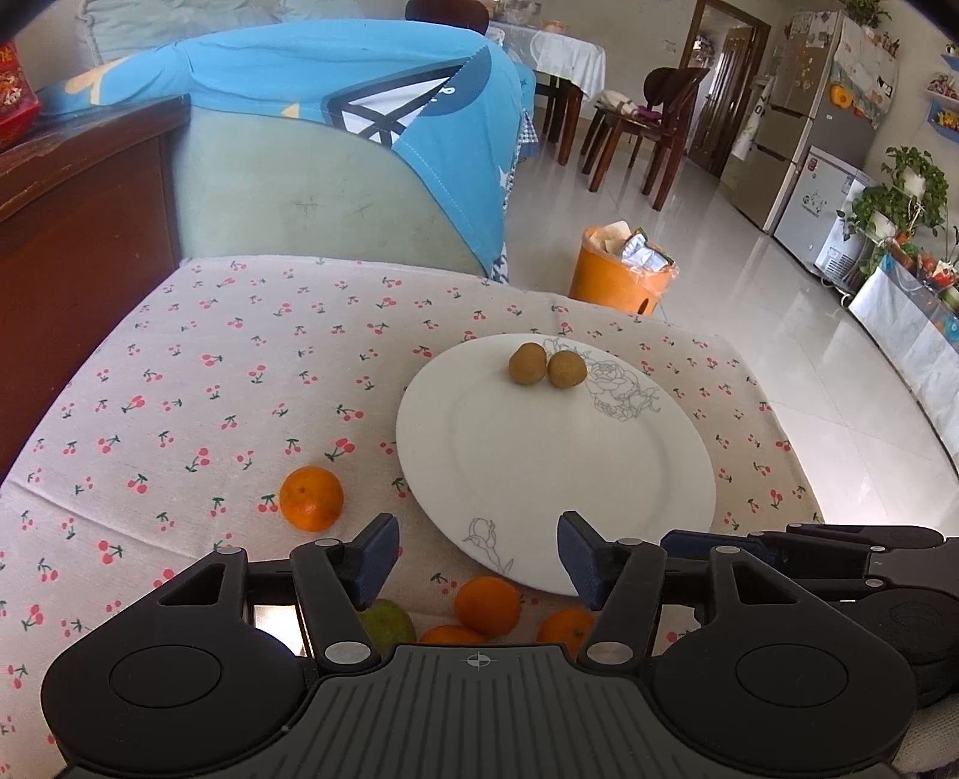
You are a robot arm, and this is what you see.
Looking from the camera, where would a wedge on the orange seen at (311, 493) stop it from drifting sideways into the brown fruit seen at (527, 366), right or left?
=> right
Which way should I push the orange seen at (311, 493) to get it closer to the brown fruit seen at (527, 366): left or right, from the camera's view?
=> right
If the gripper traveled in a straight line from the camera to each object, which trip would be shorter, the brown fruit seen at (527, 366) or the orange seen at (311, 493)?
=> the orange
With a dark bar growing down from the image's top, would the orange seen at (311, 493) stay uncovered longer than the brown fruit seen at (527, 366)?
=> yes
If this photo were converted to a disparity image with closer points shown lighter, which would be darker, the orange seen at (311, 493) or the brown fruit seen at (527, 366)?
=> the brown fruit
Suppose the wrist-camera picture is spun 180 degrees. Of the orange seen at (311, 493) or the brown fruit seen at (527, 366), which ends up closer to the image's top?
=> the orange
